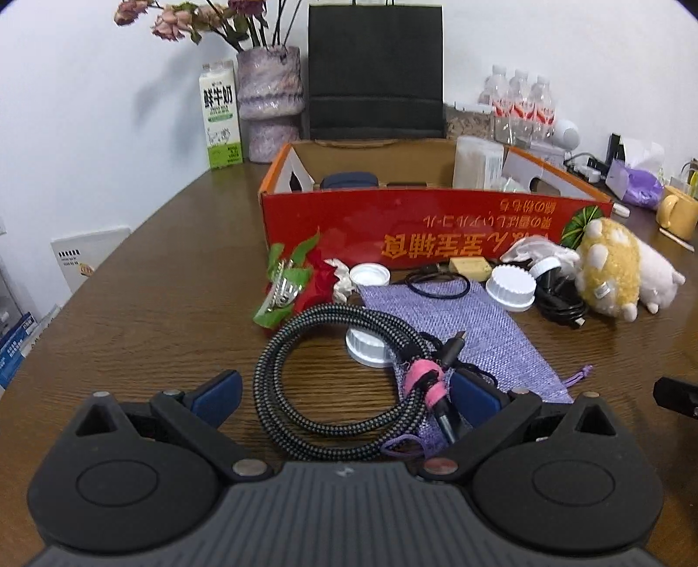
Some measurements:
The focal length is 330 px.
Operator: the camera and the point at <312, 443> more than 80 millimetres apart? Return a boolean.
Robot: true
Operator: what depth is the point at <517, 268> at
Measure in millimeters.
Robot: About 240 millimetres.
Operator: Are the camera and the point at <514, 382> separated by more than 90 millimetres? Return a boolean.
Robot: true
Operator: Distance of the point at <94, 418> from the lens (millimeters)?
Robot: Somewhere near 68 millimetres.
Operator: How much distance separates the camera from the point at <360, 246> (millimeters)?
Robot: Approximately 250 millimetres.
